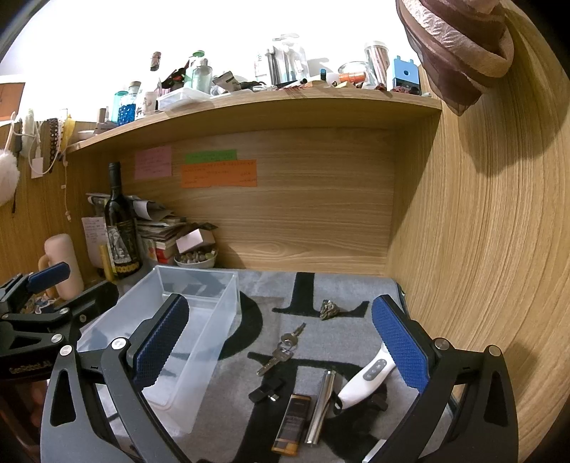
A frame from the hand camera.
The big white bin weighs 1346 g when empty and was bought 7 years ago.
1. Which is at a greater distance from the camera, pixel (x=206, y=84) or pixel (x=447, y=108)?
pixel (x=206, y=84)
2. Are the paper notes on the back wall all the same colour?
No, the colours differ.
3. How far back from pixel (x=399, y=363) is pixel (x=417, y=214) along the optical axis in m? A rough figure will do.
0.26 meters
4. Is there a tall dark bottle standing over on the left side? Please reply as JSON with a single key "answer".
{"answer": "yes"}
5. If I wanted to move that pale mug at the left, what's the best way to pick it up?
Hold it by its handle and keep it upright in case there is something inside.
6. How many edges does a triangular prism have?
A triangular prism has nine edges.
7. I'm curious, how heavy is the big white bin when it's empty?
The big white bin weighs 1346 g when empty.
8. Camera-to-wooden alcove located at (x=314, y=221) range in m? A rough figure will do.
0.50 meters
9. How far does the camera sit from pixel (x=214, y=339) in m? A rough figure will do.
0.25 meters
